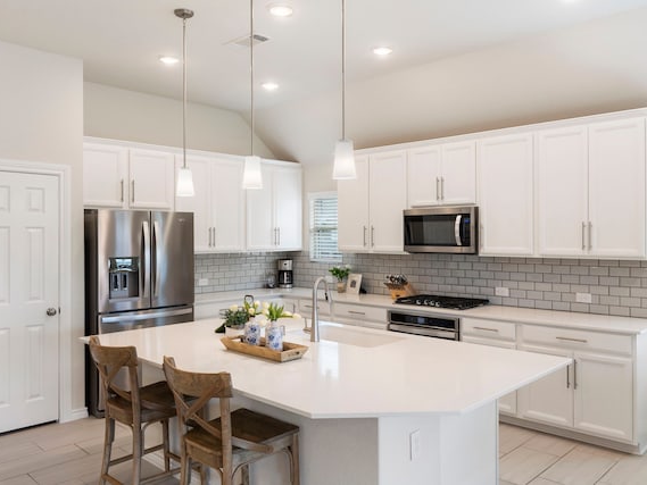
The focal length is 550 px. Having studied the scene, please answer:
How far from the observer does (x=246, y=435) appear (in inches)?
97.7

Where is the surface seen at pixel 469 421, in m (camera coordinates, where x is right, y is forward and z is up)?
(0.74, 2.78, -0.92)

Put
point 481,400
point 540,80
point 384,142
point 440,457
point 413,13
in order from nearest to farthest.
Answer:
point 481,400 → point 440,457 → point 413,13 → point 540,80 → point 384,142

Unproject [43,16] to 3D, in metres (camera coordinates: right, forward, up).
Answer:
(-1.88, 3.75, 1.53)

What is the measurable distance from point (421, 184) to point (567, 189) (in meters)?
1.39

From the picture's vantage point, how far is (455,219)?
485 centimetres

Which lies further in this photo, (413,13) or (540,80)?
(540,80)

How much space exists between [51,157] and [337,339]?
9.26ft

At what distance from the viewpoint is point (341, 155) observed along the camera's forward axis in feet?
9.56

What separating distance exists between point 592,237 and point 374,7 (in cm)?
233

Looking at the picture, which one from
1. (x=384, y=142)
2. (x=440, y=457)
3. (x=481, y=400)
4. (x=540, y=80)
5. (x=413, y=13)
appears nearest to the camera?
(x=481, y=400)

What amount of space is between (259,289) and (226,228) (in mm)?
1051

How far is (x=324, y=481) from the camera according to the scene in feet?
8.21

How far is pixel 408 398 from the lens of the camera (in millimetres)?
2179

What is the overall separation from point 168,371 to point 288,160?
4.73 meters

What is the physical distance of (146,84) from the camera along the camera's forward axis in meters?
5.39

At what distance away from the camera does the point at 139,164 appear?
5.26 m

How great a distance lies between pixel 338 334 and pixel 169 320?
2041mm

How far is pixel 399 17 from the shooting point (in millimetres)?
3681

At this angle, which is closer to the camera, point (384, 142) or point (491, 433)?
point (491, 433)

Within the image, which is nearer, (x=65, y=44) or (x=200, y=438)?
(x=200, y=438)

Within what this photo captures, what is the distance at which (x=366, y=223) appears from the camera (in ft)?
18.7

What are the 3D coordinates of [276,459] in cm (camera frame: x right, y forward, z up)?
(-23, 275, -109)
